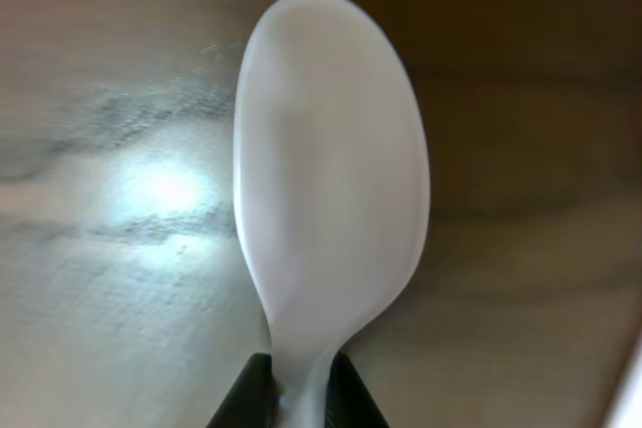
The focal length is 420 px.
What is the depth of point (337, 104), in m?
0.068
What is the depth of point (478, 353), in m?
0.098
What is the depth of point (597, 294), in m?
0.087
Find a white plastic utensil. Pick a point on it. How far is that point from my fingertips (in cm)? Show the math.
Where the fingertips would meet: at (296, 387), depth ≈ 9.5 cm
White plastic utensil: at (332, 160), depth ≈ 7.3 cm
Ahead = object depth − fingertip depth = 7.3 − 9.5 = -2.2 cm
Right of the fingertips ≈ 0.6 cm
Down from the fingertips ≈ -4.7 cm
Straight-line distance = √(ahead² + right² + down²) = √((-2.2)² + 0.6² + (-4.7)²) = 5.2 cm
